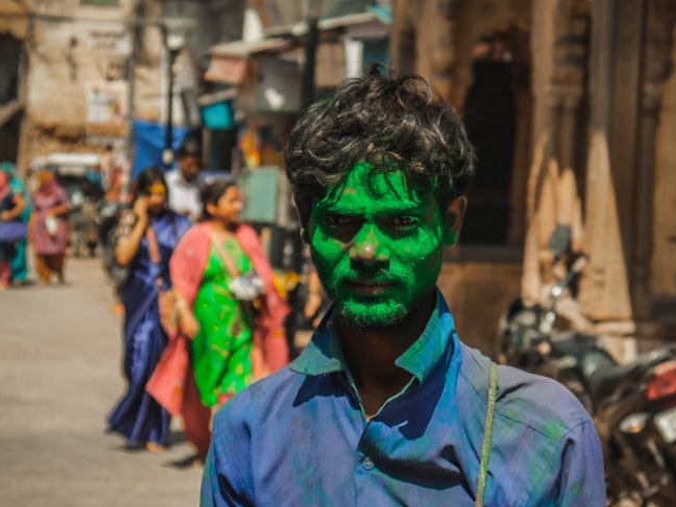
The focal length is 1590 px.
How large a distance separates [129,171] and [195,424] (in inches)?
941

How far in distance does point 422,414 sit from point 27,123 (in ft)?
130

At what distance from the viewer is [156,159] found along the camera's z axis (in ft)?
99.0

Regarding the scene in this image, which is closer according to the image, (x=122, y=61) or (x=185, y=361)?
(x=185, y=361)

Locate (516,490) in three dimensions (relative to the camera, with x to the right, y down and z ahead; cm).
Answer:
(25, 33, 221)

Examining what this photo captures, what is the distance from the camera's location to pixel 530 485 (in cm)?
221

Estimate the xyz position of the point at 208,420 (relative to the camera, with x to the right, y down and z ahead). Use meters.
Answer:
(-0.76, 0.98, 9.30)

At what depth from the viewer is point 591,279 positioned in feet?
33.6

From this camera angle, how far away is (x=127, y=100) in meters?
38.4

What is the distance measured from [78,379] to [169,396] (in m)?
4.14

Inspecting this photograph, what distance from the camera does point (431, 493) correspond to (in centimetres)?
224

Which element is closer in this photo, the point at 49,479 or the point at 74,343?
the point at 49,479

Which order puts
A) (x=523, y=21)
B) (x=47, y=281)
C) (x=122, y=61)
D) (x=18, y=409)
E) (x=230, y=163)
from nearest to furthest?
1. (x=18, y=409)
2. (x=523, y=21)
3. (x=47, y=281)
4. (x=230, y=163)
5. (x=122, y=61)

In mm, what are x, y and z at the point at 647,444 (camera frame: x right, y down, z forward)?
(1436, 888, 7318)

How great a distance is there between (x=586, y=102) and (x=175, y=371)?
24.2ft

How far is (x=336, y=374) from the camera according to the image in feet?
7.75

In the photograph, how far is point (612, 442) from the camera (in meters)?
7.67

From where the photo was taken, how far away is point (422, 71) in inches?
561

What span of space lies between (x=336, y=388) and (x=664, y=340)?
821cm

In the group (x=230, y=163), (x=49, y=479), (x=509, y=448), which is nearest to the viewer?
(x=509, y=448)

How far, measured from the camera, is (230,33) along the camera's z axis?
31400mm

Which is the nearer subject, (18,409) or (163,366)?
(163,366)

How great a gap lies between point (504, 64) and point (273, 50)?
284 centimetres
